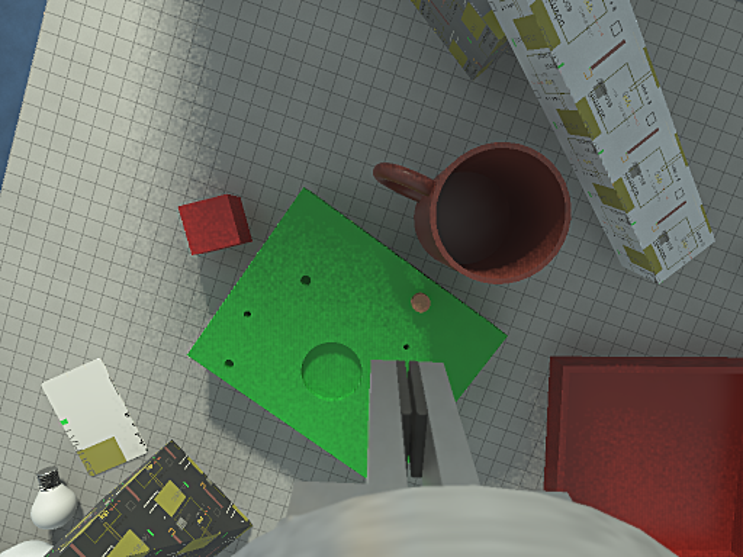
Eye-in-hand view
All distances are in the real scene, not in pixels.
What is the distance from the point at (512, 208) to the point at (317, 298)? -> 15.6 centimetres.
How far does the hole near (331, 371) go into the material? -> 0.6 centimetres.
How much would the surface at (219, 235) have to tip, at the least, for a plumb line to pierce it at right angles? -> 0°.
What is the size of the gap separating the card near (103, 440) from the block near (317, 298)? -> 8.3 centimetres.
